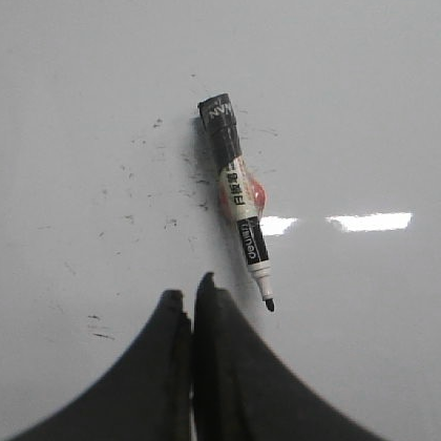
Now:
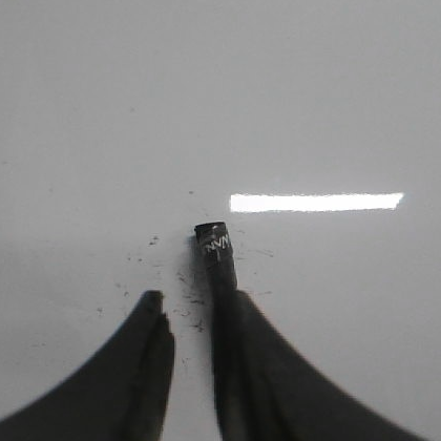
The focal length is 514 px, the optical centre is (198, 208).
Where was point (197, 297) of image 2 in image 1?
[202, 177]
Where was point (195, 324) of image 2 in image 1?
[201, 204]
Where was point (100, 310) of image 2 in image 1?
[105, 192]
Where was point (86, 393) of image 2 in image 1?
on the gripper
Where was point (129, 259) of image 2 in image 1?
[133, 142]
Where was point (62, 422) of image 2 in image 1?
on the gripper
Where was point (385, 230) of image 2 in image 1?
[389, 105]
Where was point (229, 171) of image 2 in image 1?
[231, 53]
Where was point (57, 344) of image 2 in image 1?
[62, 228]
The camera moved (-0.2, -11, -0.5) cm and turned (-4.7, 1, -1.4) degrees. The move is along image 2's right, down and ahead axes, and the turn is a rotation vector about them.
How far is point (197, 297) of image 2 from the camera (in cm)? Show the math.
Same point in image 1: (202, 177)
Lens distortion: small
Without the rotation = (202, 177) rotated by (4.7, -1, 1.4) degrees = (194, 134)
Shift in y = 134 - 297 = -163 px
Pixels from centre = 134 - 208 = -74 px
Depth = (focal length × move down - pixels from centre × move ahead) / shift = (514 × (-11) - (-74) × (-0.5)) / (-163) = (-5654 - 37) / (-163) = -5691 / (-163) = 34.9 cm
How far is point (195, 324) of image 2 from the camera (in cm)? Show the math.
Same point in image 1: (201, 204)
Lens distortion: small
Without the rotation = (201, 204) rotated by (4.7, -1, 1.4) degrees = (193, 162)
Shift in y = 162 - 324 = -162 px
Pixels from centre = 162 - 208 = -46 px
Depth = (focal length × move down - pixels from centre × move ahead) / shift = (514 × (-11) - (-46) × (-0.5)) / (-162) = (-5654 - 23) / (-162) = -5677 / (-162) = 35.0 cm
